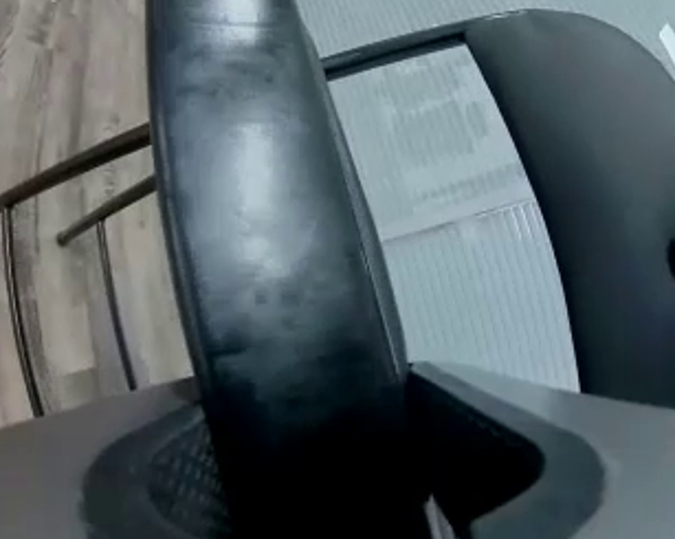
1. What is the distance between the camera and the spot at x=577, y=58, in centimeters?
19.7 cm.
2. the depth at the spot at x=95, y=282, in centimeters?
61.3 cm.
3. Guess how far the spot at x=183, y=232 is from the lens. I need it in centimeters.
6.7 cm.
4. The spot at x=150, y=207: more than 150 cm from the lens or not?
No.
